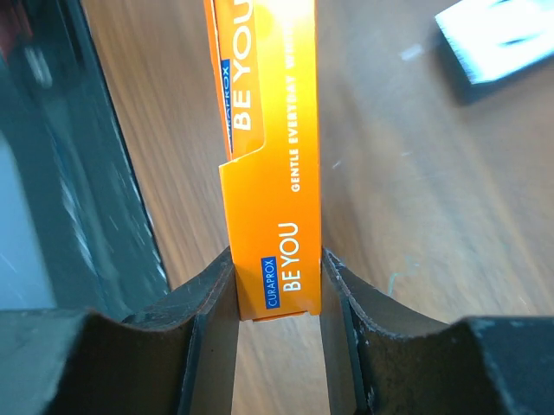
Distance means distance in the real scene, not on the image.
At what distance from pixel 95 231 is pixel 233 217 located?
22.5cm

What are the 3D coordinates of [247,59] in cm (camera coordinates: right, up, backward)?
(-1.1, 4.7, -10.4)

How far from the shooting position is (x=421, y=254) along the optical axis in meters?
0.225

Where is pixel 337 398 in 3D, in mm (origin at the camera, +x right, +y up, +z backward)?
(14, -50, -91)

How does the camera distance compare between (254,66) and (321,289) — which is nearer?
(254,66)

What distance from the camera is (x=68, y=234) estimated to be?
0.966 ft

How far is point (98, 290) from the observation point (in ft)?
0.943

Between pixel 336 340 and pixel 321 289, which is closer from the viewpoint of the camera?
pixel 336 340

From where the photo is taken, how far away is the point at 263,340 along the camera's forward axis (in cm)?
25.4

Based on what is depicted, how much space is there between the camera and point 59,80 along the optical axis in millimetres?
297

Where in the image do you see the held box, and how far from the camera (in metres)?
(268, 130), 0.107 metres

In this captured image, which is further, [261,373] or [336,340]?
[261,373]

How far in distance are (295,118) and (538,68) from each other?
193 mm

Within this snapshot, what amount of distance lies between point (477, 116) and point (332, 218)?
11.4 cm

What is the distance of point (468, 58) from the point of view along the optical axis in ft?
0.598

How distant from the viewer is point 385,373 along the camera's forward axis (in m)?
0.056

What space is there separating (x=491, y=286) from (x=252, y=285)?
0.170m

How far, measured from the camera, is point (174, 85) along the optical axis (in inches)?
10.75
